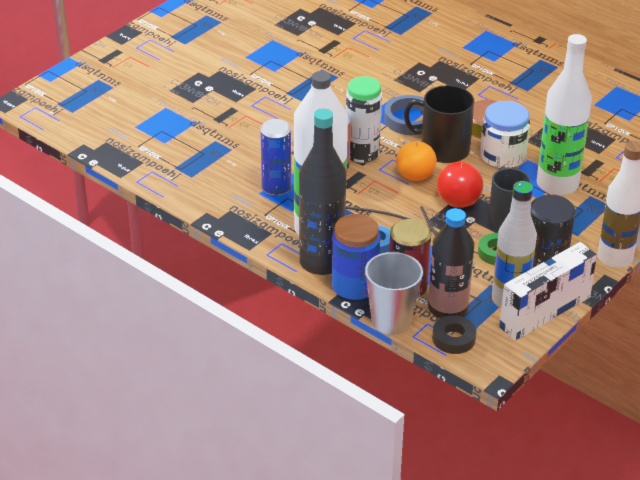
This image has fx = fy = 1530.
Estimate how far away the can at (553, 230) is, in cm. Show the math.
Physical size ≈ 10.1 cm
Endpoints: (551, 194), (555, 255)
Size in pixels = √((555 - 551)² + (255 - 194)²) = 61 px
Distance from the camera = focal length · physical size / size in pixels = 1530 · 10.1 / 61 = 253.3 cm
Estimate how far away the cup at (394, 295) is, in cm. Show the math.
Physical size ≈ 12.9 cm
Endpoints: (394, 252), (394, 333)
Size in pixels = 333 - 252 = 81 px
Distance from the camera = focal length · physical size / size in pixels = 1530 · 12.9 / 81 = 243.7 cm
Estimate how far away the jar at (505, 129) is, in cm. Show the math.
Physical size ≈ 11.5 cm
Endpoints: (502, 165), (508, 101)
Size in pixels = √((508 - 502)² + (165 - 101)²) = 64 px
Distance from the camera = focal length · physical size / size in pixels = 1530 · 11.5 / 64 = 274.9 cm
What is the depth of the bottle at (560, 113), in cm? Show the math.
Physical size ≈ 7.5 cm
Endpoints: (545, 111), (588, 117)
Size in pixels = √((588 - 545)² + (117 - 111)²) = 43 px
Distance from the camera = focal length · physical size / size in pixels = 1530 · 7.5 / 43 = 266.9 cm
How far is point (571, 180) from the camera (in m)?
2.704
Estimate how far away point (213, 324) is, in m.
2.220
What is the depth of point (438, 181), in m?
2.669
